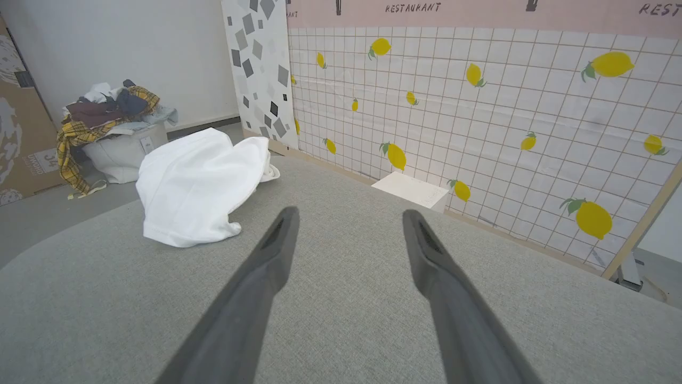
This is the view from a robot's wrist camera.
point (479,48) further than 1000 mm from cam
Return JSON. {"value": false}
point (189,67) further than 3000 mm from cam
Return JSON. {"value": false}
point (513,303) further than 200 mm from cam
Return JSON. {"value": true}
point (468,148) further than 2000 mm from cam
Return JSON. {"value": false}
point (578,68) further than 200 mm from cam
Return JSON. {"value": true}
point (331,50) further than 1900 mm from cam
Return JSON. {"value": false}
